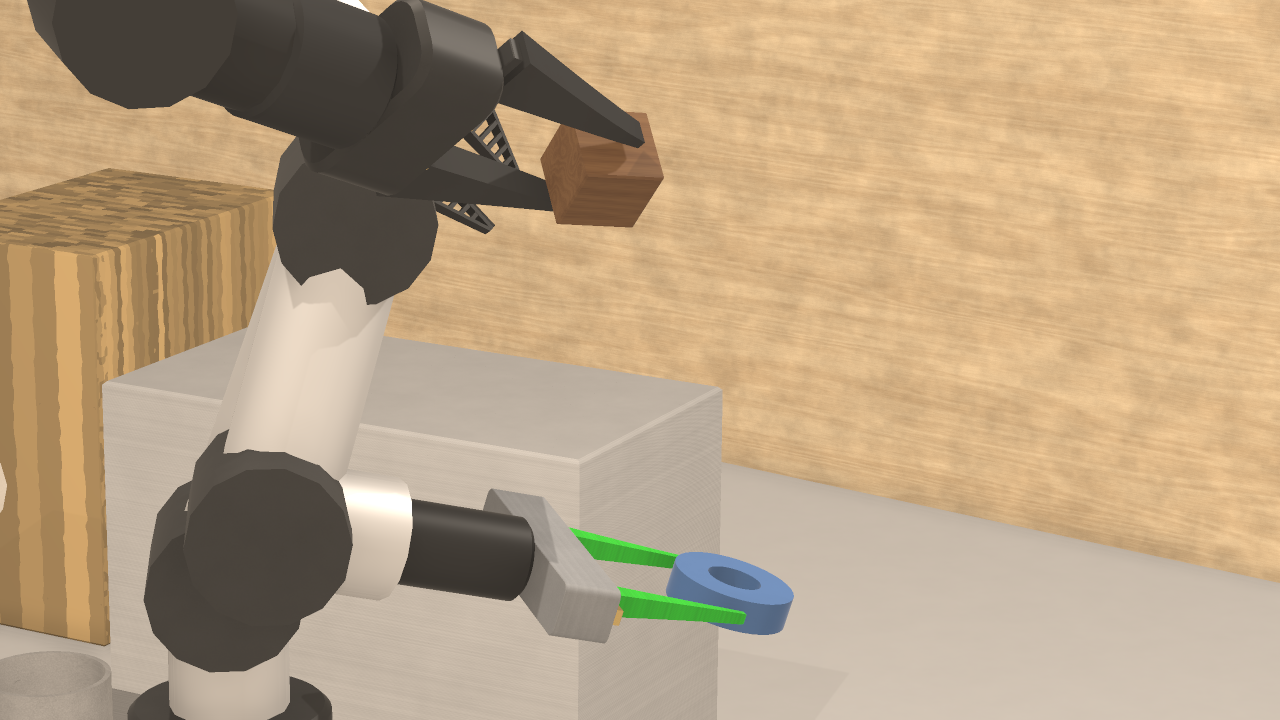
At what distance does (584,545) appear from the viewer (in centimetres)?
191.8

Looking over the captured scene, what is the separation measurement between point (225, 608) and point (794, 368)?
342.3 cm

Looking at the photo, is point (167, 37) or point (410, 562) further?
point (410, 562)

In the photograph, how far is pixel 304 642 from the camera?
141.32 inches

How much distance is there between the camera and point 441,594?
3.490 meters

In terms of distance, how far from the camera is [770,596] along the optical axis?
6.250ft

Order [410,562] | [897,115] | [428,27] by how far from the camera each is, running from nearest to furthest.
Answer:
[428,27], [410,562], [897,115]

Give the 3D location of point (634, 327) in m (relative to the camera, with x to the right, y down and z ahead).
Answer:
(-0.009, -0.052, 5.323)

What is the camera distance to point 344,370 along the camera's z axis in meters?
1.794

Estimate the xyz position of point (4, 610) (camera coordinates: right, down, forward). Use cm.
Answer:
(-85.8, 33.8, 449.6)

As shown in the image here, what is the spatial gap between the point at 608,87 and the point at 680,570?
3398 millimetres

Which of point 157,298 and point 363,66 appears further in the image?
point 157,298

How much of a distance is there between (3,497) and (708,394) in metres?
1.779

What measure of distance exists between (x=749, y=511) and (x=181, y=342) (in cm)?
98.4

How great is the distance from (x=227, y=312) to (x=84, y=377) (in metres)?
0.300

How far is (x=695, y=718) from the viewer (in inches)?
145.60

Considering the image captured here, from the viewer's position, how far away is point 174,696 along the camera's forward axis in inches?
74.24

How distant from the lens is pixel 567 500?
3389 mm

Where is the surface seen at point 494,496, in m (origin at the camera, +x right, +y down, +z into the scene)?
(-0.084, 0.078, 1.915)

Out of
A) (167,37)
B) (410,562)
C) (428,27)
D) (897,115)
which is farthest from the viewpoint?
(897,115)

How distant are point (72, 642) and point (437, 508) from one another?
8.886ft

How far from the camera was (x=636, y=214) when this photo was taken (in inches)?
66.27

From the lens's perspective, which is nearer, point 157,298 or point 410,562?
point 410,562
